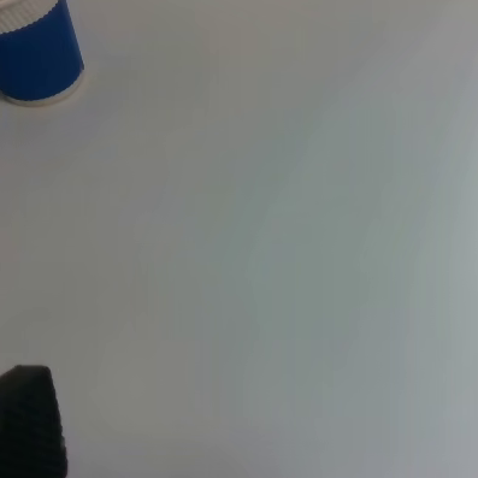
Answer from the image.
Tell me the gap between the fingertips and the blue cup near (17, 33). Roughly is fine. 39 cm
